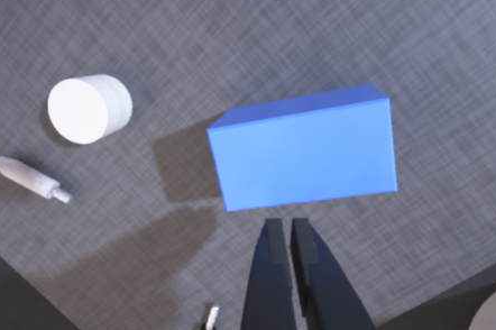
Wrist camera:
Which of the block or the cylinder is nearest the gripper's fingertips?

block

